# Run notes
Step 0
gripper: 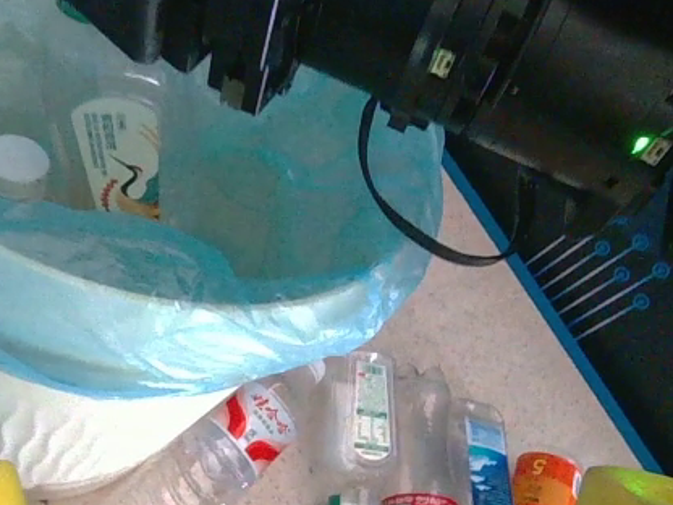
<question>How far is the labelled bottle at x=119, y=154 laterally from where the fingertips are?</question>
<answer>left by 7.2 cm</answer>
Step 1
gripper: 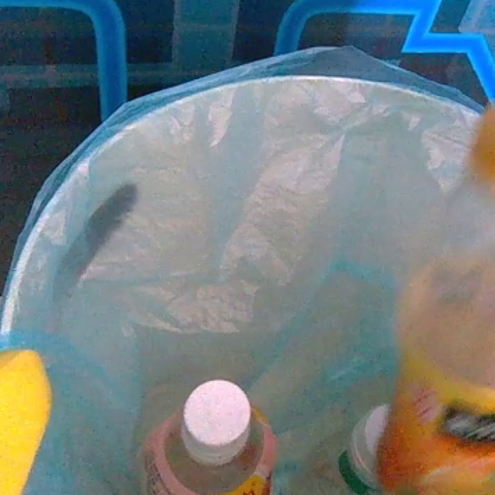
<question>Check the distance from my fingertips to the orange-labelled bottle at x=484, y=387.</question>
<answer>10.6 cm</answer>
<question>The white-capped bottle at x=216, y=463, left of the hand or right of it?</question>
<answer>left</answer>
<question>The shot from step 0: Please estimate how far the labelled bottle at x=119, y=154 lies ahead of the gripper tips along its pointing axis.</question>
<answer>17.6 cm</answer>
